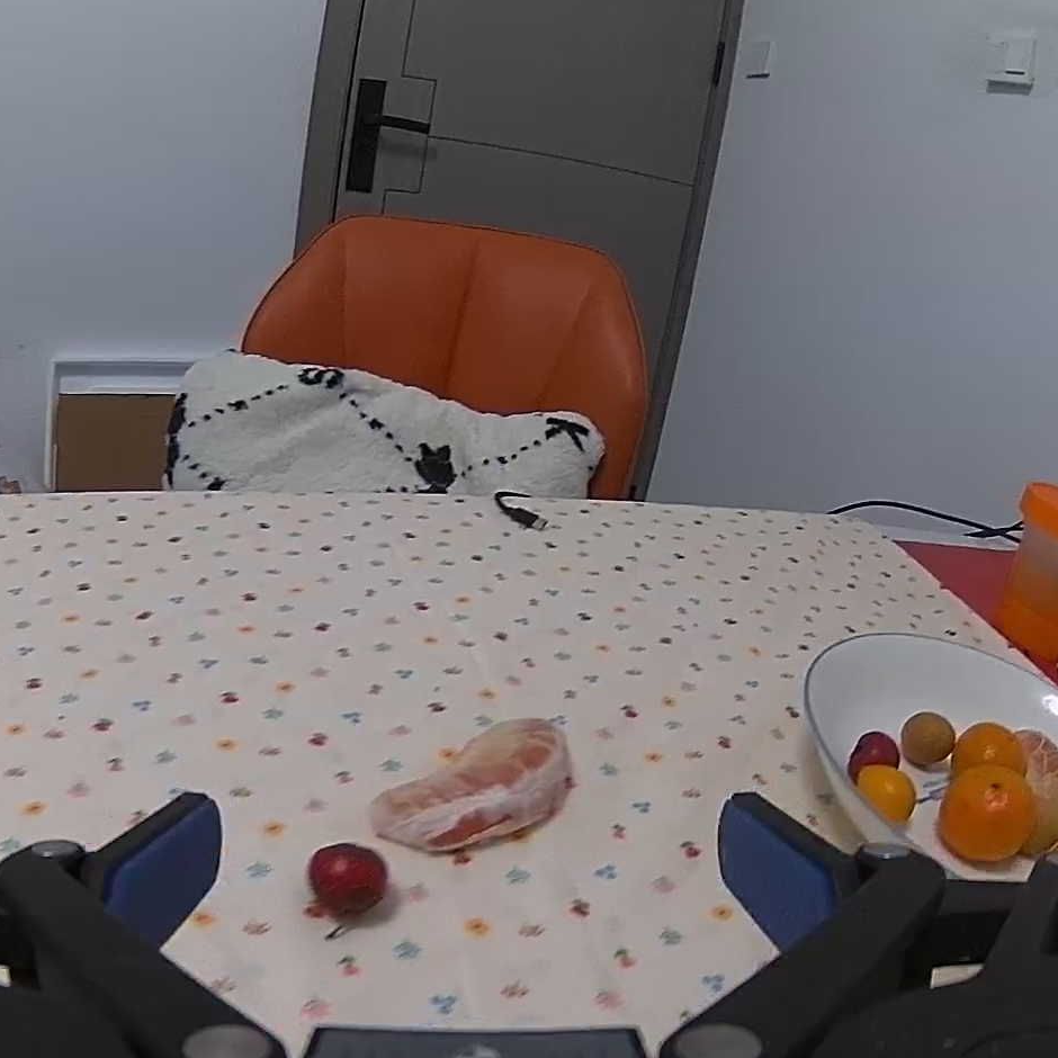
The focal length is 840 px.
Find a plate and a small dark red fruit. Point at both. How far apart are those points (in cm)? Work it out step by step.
Plate: at (866, 683), depth ≈ 37.6 cm
Small dark red fruit: at (347, 876), depth ≈ 24.1 cm
Gap across the image ≈ 23.2 cm
Depth gap = 37.6 - 24.1 = 13.5 cm
Straight-line distance = √(gap across the image² + depth gap²) = √(23.2² + 13.5²) = 26.8 cm
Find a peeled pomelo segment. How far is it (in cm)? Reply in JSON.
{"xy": [510, 779], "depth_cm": 29.3}
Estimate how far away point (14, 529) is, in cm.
43.7
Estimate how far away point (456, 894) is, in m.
0.266
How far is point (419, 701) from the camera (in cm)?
35.7
